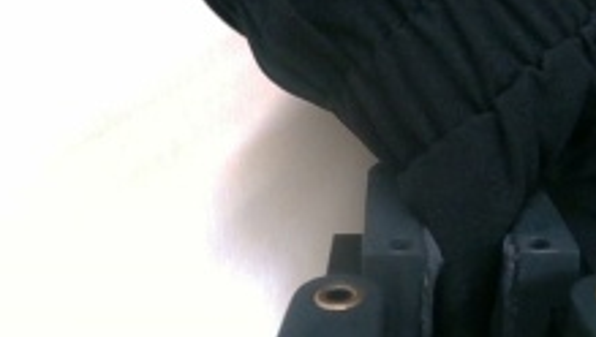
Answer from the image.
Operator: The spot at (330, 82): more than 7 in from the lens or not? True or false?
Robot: False
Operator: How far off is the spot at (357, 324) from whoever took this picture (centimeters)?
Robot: 6.6 cm
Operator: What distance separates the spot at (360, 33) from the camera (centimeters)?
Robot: 8.9 cm
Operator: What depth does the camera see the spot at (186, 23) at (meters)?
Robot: 0.176 m
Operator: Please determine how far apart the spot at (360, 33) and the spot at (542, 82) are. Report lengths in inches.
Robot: 1.2 in
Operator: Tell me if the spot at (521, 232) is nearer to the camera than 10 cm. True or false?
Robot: True
